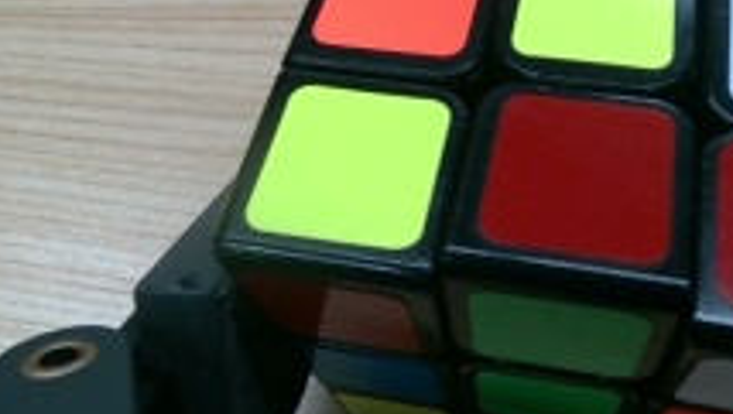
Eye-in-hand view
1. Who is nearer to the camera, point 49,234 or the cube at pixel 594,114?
The cube at pixel 594,114 sits closer.
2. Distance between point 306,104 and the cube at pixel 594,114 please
It comes to 0.9 in.
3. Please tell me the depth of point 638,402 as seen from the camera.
Its depth is about 2.6 in.
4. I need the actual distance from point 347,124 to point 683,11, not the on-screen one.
approx 1.2 in
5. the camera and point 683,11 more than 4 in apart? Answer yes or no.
No.
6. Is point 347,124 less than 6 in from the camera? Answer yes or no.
Yes.
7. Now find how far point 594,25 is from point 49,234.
Looks like 4.1 in.
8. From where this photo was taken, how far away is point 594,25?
The depth is 2.4 in.
